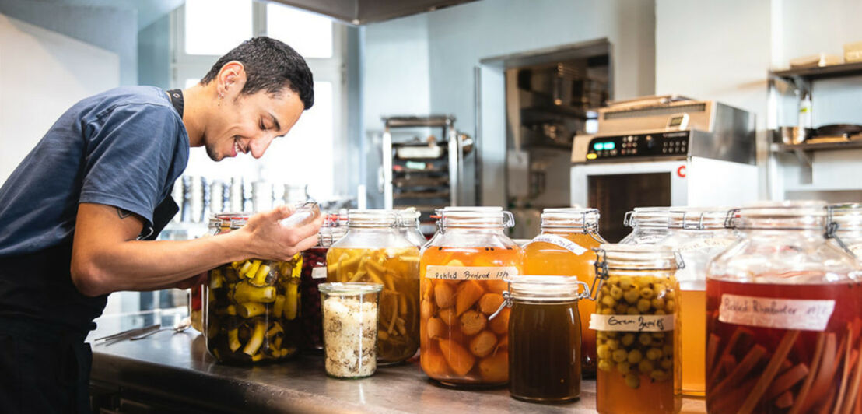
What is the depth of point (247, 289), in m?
1.176
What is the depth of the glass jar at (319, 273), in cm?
127.6
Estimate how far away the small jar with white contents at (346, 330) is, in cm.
106.7
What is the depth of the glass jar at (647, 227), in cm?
107.2
